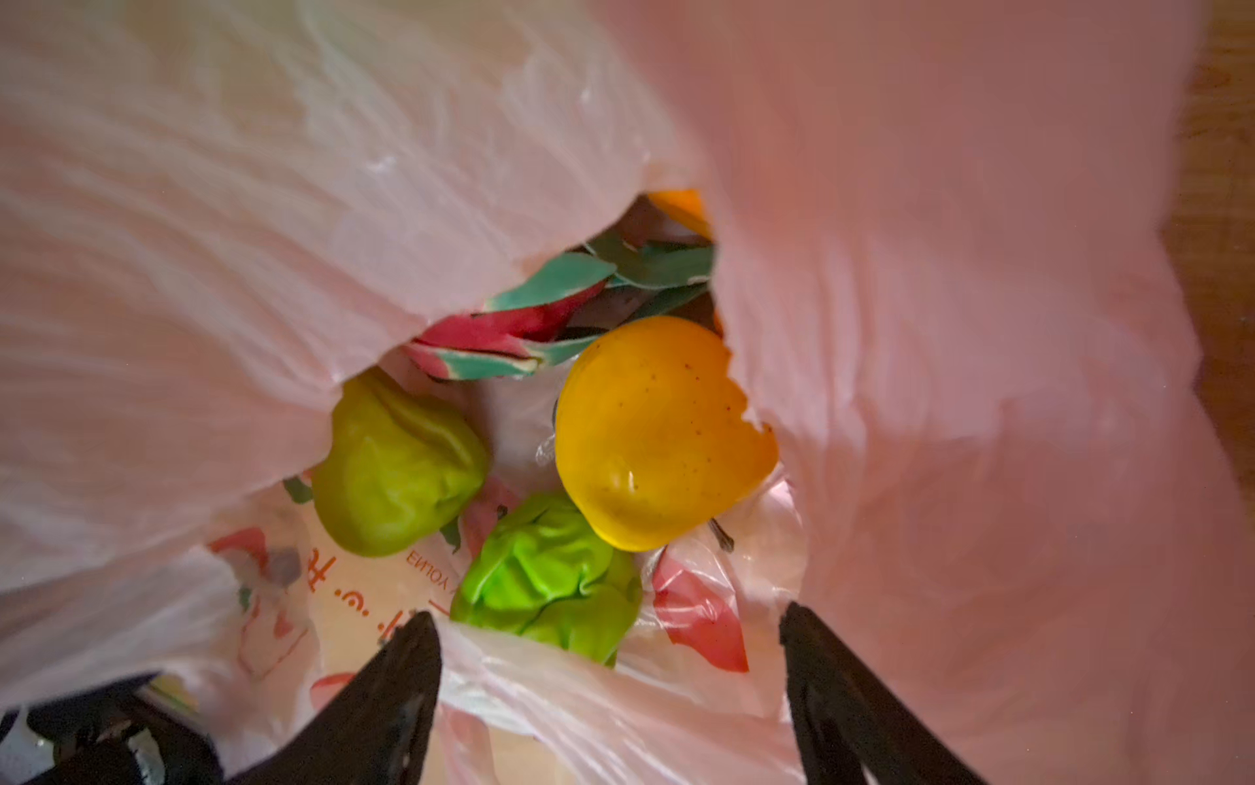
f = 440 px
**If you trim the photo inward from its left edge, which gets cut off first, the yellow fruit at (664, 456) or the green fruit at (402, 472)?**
The green fruit

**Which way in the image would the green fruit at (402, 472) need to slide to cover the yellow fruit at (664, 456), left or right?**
Right

